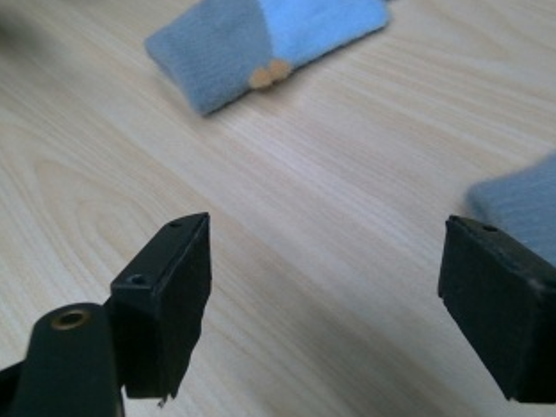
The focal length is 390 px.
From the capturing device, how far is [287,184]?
6.18 inches

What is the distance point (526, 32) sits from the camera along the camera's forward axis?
0.553 feet

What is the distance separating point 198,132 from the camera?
0.18 m

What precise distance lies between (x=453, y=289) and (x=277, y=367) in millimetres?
64

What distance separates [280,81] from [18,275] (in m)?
0.14

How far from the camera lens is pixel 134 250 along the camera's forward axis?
15.7 centimetres

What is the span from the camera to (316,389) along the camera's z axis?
0.397ft

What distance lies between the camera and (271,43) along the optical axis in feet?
0.59

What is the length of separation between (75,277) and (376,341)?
4.64 inches

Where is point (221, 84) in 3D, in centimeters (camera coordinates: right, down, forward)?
(-2.5, -5.5, 17.1)

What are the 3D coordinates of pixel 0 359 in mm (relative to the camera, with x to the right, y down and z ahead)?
(-103, 56, 145)

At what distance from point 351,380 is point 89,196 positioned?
13.2 centimetres

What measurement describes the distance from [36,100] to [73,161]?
0.06m

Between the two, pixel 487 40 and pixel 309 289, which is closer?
pixel 309 289

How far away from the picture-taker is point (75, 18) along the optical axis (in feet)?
0.78

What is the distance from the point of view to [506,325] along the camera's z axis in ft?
0.24

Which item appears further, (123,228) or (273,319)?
(123,228)

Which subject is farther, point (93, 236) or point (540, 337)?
point (93, 236)

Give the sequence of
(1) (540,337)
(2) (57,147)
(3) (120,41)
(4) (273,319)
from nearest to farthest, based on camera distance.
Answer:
1. (1) (540,337)
2. (4) (273,319)
3. (2) (57,147)
4. (3) (120,41)

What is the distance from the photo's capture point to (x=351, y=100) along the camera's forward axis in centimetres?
17.0

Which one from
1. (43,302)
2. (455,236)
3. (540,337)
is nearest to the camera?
(540,337)

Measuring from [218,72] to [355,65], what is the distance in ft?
0.21

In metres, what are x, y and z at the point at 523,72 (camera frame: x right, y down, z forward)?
(0.103, -0.058, 0.160)
